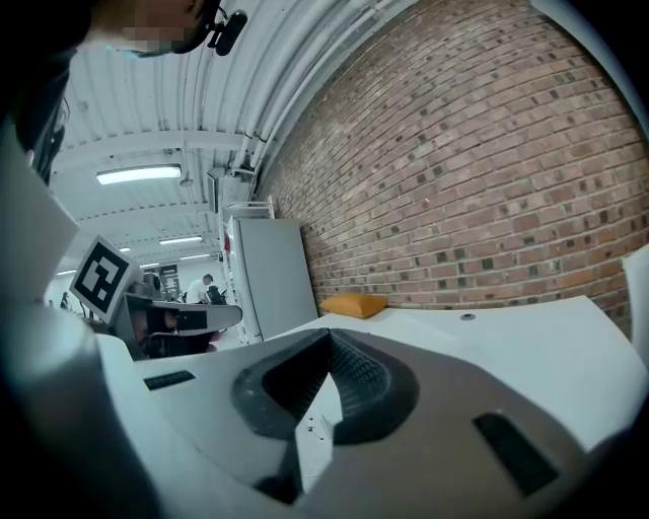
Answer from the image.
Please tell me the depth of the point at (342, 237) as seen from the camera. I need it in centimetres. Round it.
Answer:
The z-distance from the camera to the point at (342, 237) is 101 centimetres.
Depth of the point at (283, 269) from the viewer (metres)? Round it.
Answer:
The depth of the point at (283, 269) is 1.14 metres.
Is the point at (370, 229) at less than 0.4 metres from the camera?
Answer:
no
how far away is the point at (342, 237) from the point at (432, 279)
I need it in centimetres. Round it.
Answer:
The real-world distance between the point at (432, 279) and the point at (342, 237) is approximately 60 centimetres.
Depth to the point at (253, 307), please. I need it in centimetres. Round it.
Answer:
The distance between the lens and the point at (253, 307) is 95 centimetres.
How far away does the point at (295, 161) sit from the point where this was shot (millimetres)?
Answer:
Looking through the camera, the point at (295, 161) is about 1345 millimetres away.
